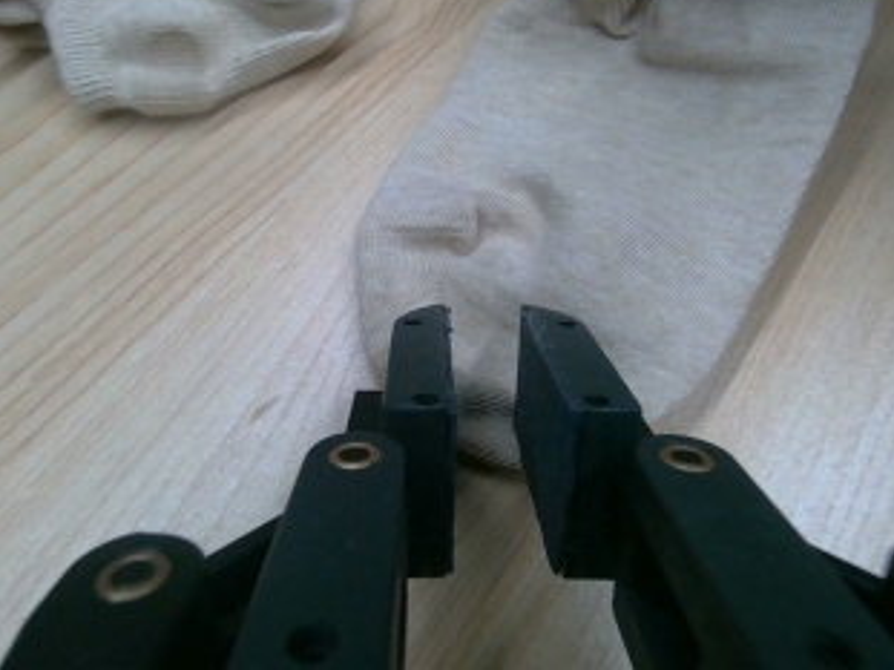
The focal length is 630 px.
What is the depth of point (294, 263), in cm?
13.1
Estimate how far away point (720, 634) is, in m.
0.05
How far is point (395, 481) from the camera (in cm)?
6.5
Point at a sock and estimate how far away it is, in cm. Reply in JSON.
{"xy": [590, 194], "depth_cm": 11.9}
